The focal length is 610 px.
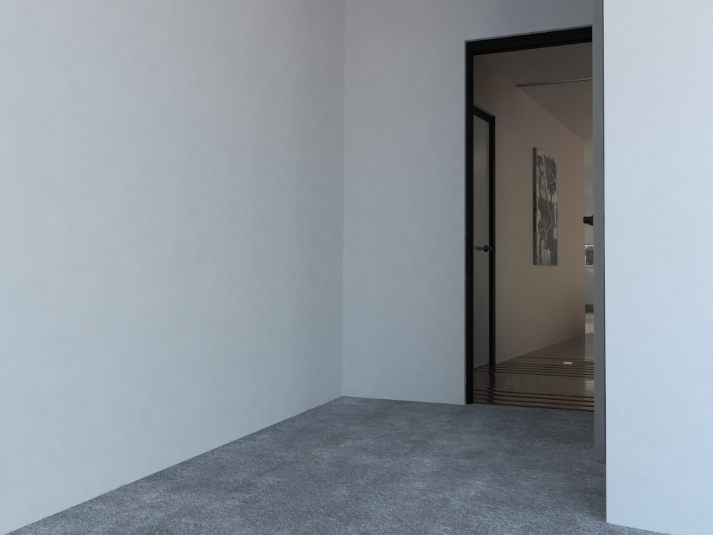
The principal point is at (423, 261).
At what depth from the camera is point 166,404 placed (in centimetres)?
232

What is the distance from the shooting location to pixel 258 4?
291 centimetres

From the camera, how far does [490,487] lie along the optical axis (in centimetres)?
212

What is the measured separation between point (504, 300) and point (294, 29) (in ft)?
9.74

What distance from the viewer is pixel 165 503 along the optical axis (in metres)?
1.95

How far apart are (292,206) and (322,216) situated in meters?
0.34

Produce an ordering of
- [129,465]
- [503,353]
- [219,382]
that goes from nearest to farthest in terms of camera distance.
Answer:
[129,465], [219,382], [503,353]

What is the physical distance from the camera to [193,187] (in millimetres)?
2465

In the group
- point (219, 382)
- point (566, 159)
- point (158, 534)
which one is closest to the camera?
point (158, 534)

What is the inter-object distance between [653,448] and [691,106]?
98 centimetres

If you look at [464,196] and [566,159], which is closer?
[464,196]

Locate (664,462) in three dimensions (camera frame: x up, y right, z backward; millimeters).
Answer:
(-573, 684, -1742)

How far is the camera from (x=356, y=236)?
12.2 feet

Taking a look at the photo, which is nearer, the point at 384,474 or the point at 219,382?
the point at 384,474

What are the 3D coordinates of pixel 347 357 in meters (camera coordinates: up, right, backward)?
(-0.58, -0.46, -3.73)

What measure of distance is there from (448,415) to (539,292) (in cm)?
323

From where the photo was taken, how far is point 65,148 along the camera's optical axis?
1907 millimetres

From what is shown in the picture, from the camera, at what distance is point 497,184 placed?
5.22 metres

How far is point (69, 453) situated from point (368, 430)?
1.30 metres

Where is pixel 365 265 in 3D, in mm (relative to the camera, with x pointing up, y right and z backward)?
(-22, -355, -3704)

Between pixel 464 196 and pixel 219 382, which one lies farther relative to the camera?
pixel 464 196

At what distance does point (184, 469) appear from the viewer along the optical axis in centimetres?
229

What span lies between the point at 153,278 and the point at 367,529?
1202mm
